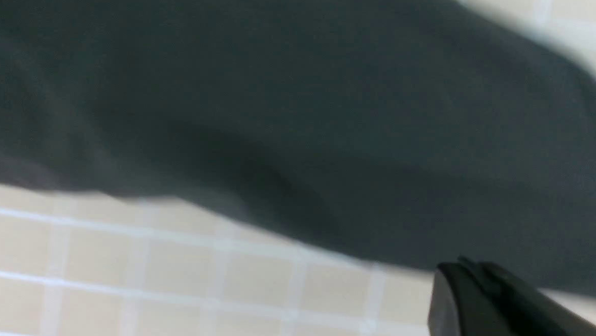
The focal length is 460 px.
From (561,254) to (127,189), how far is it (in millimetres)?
252

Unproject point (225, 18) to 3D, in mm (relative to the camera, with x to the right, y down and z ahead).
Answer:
(-39, -82, 254)

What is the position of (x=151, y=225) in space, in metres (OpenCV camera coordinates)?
(-0.085, 0.034, 0.268)

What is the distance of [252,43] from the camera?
0.255 m

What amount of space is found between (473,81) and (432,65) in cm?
2.4

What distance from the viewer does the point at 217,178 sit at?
26.4 centimetres

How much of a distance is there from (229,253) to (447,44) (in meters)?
0.169

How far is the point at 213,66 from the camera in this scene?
257mm

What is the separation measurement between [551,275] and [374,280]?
10.2 cm

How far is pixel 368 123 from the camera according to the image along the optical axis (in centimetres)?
25.8

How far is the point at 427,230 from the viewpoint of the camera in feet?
0.866

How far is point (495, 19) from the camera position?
0.251 meters

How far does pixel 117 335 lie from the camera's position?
0.276 m

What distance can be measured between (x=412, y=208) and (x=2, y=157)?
236mm

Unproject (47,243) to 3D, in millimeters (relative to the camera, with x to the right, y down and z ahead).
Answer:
(-146, 44, 270)

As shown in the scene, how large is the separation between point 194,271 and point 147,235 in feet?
0.113

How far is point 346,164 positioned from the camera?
0.261m

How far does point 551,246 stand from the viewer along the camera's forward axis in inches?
10.36
